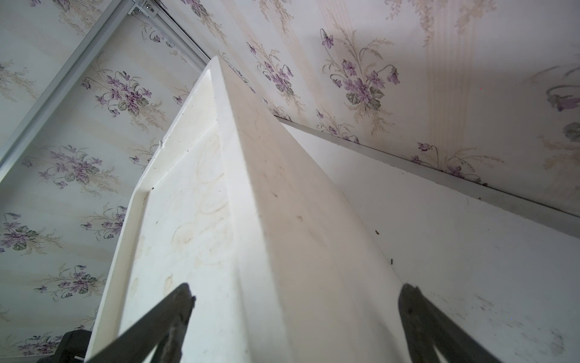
lens-to-pixel <448, 135> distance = 25.8cm
farther item, pixel <164, 13> vs pixel <437, 340> = pixel <164, 13>
pixel <213, 331> or pixel <526, 341> nearer camera = pixel <213, 331>
depth reading for pixel <404, 49> = 20.9cm
est. distance pixel <437, 340> to pixel <526, 341> = 23.6cm
line length pixel <164, 13> to pixel <149, 148> = 35.3cm
